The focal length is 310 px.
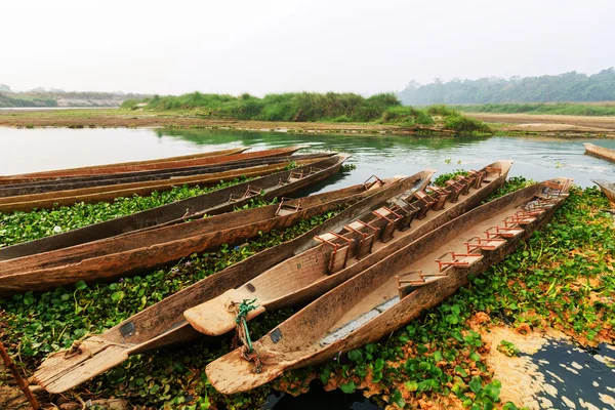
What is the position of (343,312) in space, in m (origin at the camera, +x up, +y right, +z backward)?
(-1.60, 0.54, -4.62)

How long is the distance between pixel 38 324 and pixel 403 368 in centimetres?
485

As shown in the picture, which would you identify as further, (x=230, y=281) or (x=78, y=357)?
(x=230, y=281)

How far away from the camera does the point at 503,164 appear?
1204 cm

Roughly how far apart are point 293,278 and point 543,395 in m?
3.50

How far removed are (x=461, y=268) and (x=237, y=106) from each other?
44.6m

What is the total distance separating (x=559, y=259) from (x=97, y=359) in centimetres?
792

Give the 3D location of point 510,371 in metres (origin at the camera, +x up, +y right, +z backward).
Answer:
(-2.13, 2.60, -3.95)

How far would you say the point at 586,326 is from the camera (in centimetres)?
462

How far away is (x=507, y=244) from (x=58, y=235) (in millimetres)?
8554

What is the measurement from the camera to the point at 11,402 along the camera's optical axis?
2.94m

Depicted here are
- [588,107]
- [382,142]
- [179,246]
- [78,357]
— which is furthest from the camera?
[588,107]

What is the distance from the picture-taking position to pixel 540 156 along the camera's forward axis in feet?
63.8

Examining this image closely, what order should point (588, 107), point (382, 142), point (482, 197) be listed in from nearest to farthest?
point (482, 197)
point (382, 142)
point (588, 107)

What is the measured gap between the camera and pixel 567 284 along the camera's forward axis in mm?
5484

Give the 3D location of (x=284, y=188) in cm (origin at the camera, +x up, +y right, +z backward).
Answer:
(58, -79, -1062)

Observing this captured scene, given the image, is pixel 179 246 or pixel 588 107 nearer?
pixel 179 246

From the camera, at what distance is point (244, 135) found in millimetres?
30297

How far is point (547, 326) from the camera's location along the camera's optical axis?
472 centimetres

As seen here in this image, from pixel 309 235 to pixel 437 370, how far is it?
3147mm

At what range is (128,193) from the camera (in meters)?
9.12

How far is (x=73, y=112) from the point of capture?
162 ft

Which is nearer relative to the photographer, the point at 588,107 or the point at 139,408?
the point at 139,408
